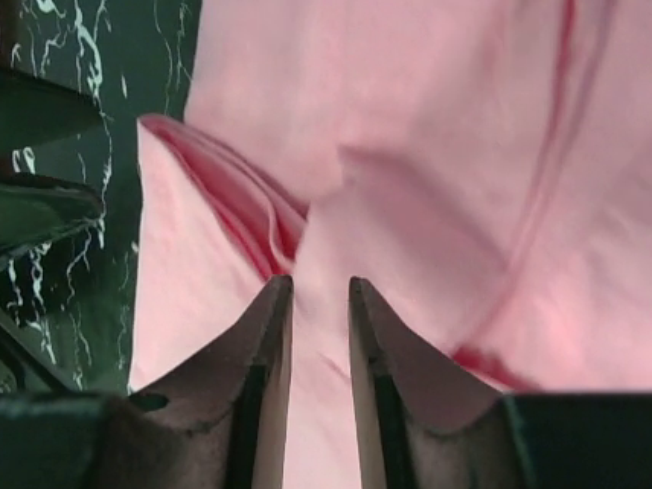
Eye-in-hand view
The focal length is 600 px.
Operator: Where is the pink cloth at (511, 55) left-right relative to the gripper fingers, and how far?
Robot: right 5.2 centimetres
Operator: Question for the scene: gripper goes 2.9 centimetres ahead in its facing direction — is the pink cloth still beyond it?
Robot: yes
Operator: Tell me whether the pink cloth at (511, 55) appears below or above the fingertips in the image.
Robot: above
